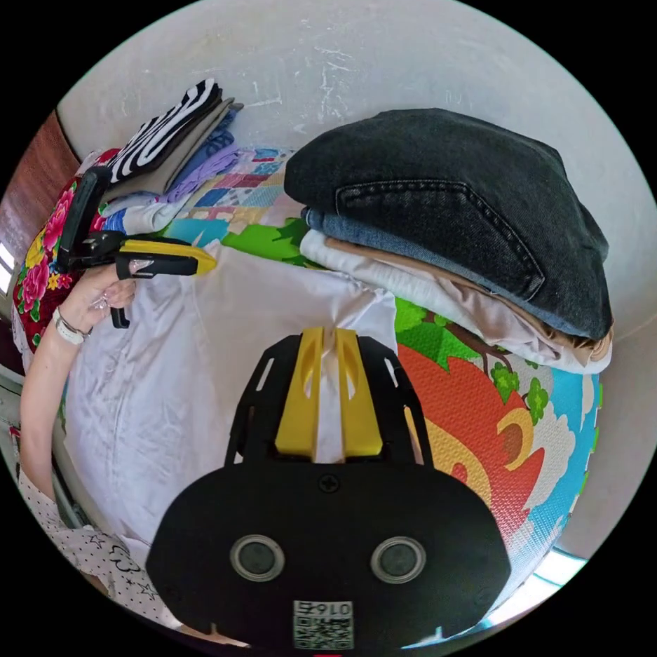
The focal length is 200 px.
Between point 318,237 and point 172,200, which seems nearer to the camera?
point 318,237

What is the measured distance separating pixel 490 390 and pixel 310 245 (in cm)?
33.6

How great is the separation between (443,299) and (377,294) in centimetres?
8.9

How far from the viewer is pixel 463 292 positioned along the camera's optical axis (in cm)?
20.4

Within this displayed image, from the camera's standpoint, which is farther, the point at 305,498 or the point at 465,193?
the point at 465,193

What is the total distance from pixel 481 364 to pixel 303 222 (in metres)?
0.389

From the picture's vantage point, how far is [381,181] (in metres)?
0.151

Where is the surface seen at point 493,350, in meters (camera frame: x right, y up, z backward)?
(0.252, -0.032, -0.236)

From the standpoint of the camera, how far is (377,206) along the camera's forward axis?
0.538ft

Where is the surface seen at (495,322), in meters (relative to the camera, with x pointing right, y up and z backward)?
(0.195, 0.007, -0.181)

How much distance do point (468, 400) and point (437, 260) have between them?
0.603ft

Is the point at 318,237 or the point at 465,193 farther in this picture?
the point at 318,237

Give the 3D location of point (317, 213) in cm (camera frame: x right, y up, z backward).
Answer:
(-1.6, 15.9, -24.6)

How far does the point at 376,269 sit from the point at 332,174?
5.27 inches

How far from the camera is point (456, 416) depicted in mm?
205

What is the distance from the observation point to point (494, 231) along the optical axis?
0.393ft

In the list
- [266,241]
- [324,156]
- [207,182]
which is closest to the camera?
[324,156]

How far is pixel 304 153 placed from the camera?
0.187m

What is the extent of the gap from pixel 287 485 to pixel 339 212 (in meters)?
0.231

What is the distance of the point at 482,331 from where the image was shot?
0.204 metres

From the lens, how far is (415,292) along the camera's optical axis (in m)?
0.246

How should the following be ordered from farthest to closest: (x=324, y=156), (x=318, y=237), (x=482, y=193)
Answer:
(x=318, y=237)
(x=324, y=156)
(x=482, y=193)

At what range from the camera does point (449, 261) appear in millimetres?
184
